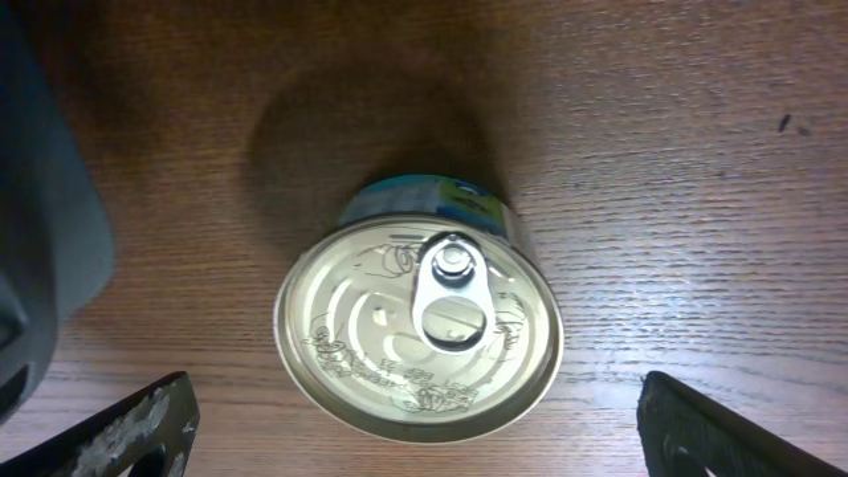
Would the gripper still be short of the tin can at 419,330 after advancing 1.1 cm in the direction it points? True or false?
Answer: true
